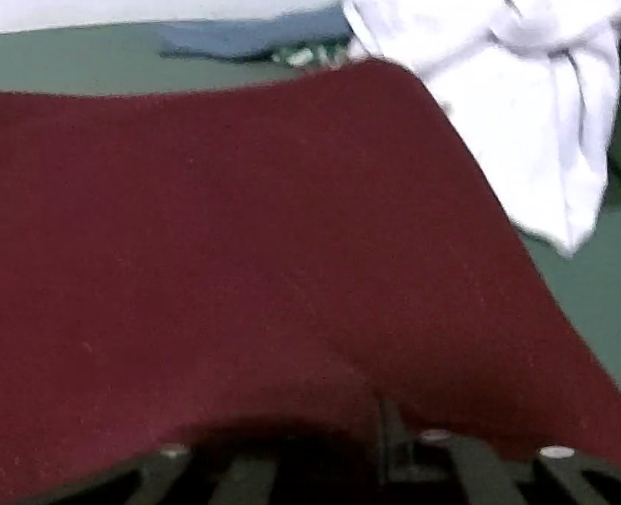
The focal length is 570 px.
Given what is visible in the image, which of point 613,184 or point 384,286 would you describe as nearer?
point 384,286

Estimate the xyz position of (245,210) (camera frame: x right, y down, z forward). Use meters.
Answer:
(-0.036, -0.023, 0.309)

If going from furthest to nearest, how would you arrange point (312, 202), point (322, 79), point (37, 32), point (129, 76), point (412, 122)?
point (37, 32) > point (129, 76) > point (322, 79) > point (412, 122) > point (312, 202)

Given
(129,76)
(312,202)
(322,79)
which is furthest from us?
(129,76)

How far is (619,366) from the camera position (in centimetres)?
26.6

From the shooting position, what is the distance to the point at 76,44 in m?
0.49

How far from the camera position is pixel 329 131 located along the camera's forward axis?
0.36 meters

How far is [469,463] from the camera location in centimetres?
8.8

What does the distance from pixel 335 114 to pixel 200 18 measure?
0.28 m

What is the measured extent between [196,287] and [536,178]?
0.719ft

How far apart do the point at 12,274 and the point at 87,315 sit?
0.06 m

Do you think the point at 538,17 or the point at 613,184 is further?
the point at 613,184

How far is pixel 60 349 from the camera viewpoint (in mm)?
234

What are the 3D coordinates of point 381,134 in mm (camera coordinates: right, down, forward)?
(44, -75, 349)

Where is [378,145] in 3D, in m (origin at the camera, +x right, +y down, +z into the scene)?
(0.042, -0.067, 0.343)

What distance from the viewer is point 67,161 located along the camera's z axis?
338 mm

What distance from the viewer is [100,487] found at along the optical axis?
8.1cm

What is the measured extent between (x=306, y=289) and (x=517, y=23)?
0.746 feet

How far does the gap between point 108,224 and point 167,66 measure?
225 mm

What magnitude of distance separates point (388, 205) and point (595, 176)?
173 millimetres

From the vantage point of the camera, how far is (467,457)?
91 mm

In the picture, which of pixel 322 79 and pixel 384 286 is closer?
pixel 384 286

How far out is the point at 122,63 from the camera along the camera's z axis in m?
0.47
